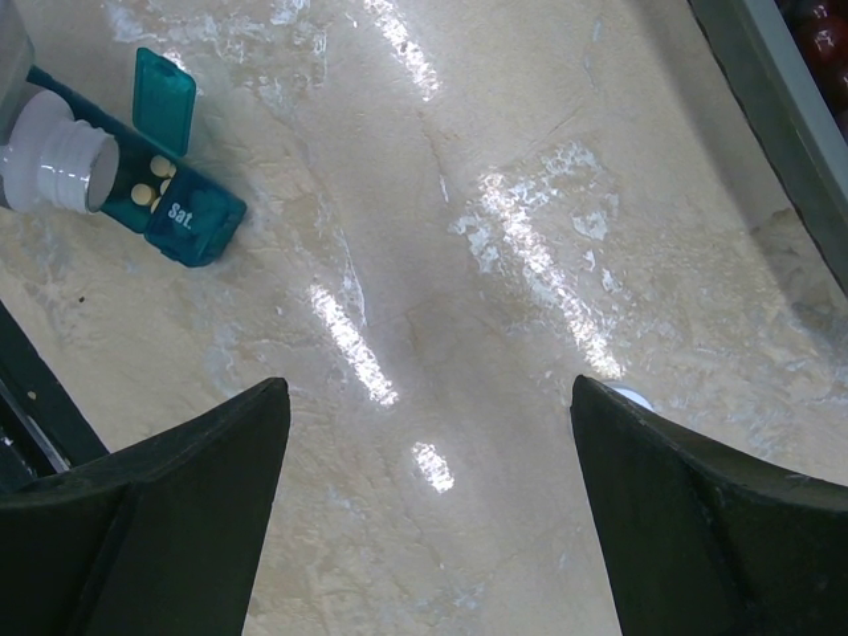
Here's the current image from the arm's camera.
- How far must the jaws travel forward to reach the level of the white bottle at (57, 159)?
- 3.6 in
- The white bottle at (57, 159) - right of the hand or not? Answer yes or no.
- no
